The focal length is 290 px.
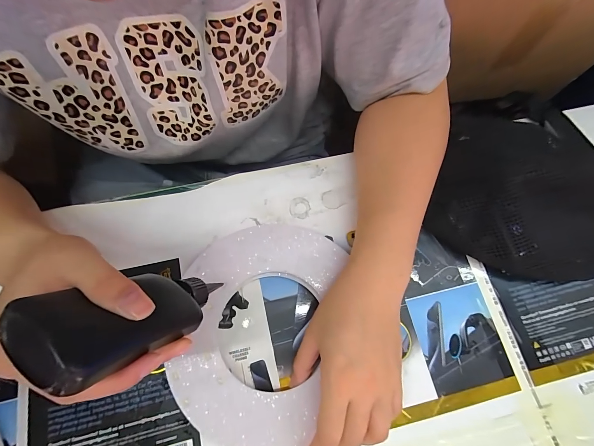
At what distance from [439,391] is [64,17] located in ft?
1.430

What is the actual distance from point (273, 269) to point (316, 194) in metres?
0.098

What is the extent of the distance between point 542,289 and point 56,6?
1.617 ft

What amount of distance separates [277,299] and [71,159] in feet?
1.233

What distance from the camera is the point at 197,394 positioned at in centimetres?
24.4

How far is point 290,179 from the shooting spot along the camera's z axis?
329 mm

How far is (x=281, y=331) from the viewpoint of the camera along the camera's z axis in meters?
0.280

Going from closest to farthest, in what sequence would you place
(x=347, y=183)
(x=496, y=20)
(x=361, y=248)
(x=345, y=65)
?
(x=361, y=248)
(x=345, y=65)
(x=347, y=183)
(x=496, y=20)

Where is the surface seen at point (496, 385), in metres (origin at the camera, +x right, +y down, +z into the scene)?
(0.188, 0.153, 0.271)

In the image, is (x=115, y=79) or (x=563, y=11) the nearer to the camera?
(x=115, y=79)

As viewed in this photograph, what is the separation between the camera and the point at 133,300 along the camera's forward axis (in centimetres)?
15.4

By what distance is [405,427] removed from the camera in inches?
10.28

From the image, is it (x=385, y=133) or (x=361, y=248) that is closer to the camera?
(x=361, y=248)

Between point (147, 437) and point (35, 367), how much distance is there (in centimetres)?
17.6

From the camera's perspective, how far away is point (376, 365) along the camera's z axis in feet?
0.694

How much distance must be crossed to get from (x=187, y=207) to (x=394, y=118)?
23.9 centimetres

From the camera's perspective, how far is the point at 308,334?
0.244 meters

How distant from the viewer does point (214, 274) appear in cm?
27.5

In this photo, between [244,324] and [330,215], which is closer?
[244,324]

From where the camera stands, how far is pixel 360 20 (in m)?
0.233

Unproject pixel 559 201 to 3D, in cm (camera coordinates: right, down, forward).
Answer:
(26.8, -2.2, 29.4)

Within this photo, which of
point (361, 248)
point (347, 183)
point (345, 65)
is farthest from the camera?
point (347, 183)

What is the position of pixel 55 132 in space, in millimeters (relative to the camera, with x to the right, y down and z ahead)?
(-337, -127, 401)
